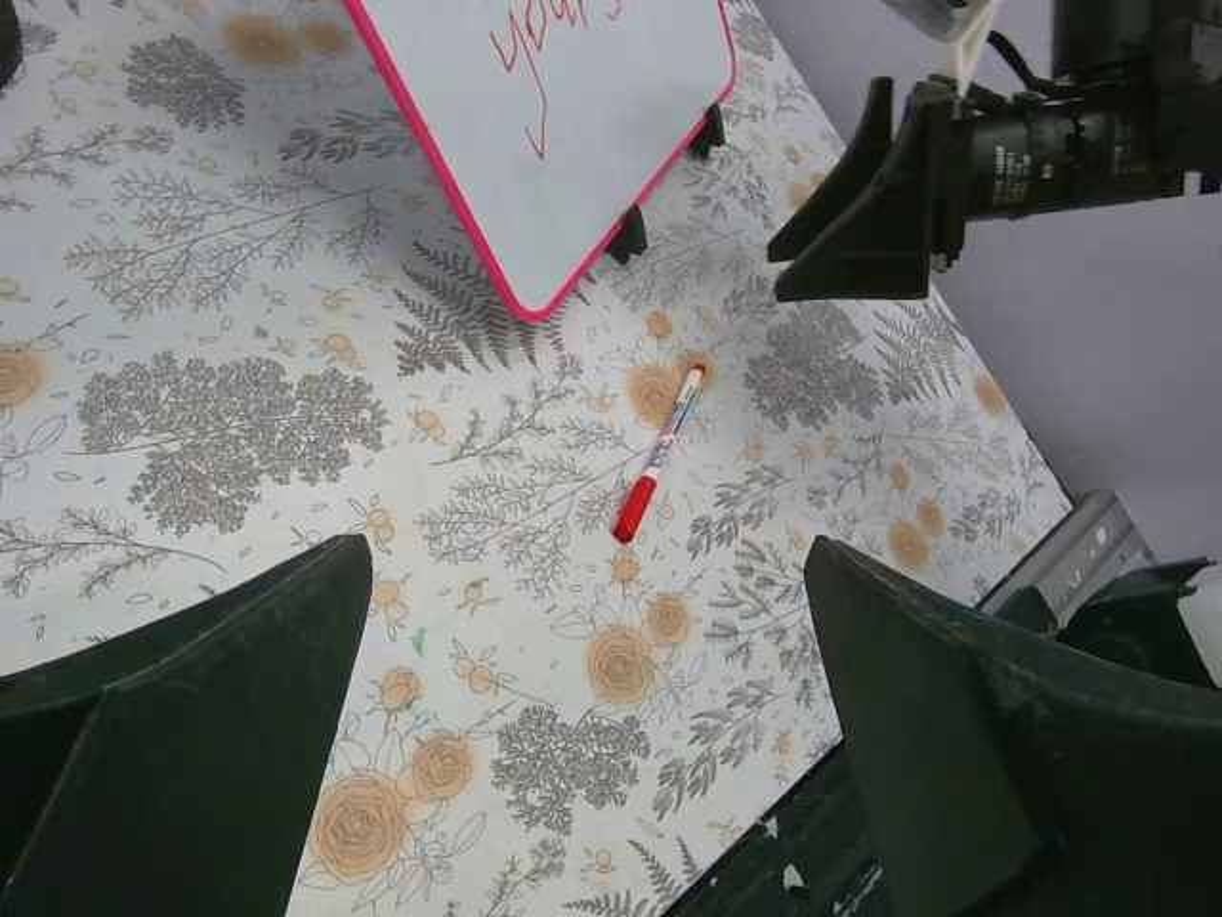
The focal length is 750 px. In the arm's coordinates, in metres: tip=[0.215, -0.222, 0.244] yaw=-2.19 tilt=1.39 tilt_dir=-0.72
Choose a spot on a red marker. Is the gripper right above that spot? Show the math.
Red marker: at (642, 491)
Going straight down, the gripper lands at: (341, 717)
Offset right in the picture ≈ 0.144 m
Offset up in the picture ≈ 0.136 m
Picture right, in the arm's axes = (cos(yaw), sin(yaw)) = (cos(-2.19), sin(-2.19)) = (-0.580, -0.814)
Picture up, in the arm's axes = (-sin(yaw), cos(yaw)) = (0.814, -0.580)
Move = offset right × picture right + offset up × picture up = 0.144 × (-0.580, -0.814) + 0.136 × (0.814, -0.580) = (0.027, -0.196) m
Goal = tip + move = (0.215, -0.222) + (0.027, -0.196) = (0.242, -0.418) m
Distance to move = √(0.027² + (-0.196)²) = 0.198 m
Lined up (within 0.02 m)? 0.198 ≥ 0.02, so no
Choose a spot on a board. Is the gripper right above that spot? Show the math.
Board: at (548, 109)
Going straight down, the gripper lands at: (341, 717)
Offset right in the picture ≈ 0.041 m
Offset up in the picture ≈ 0.318 m
Picture right, in the arm's axes = (cos(yaw), sin(yaw)) = (cos(-2.19), sin(-2.19)) = (-0.580, -0.814)
Picture up, in the arm's axes = (-sin(yaw), cos(yaw)) = (0.814, -0.580)
Move = offset right × picture right + offset up × picture up = 0.041 × (-0.580, -0.814) + 0.318 × (0.814, -0.580) = (0.235, -0.218) m
Goal = tip + move = (0.215, -0.222) + (0.235, -0.218) = (0.450, -0.440) m
Distance to move = √(0.235² + (-0.218)²) = 0.321 m
Lined up (within 0.02 m)? 0.321 ≥ 0.02, so no
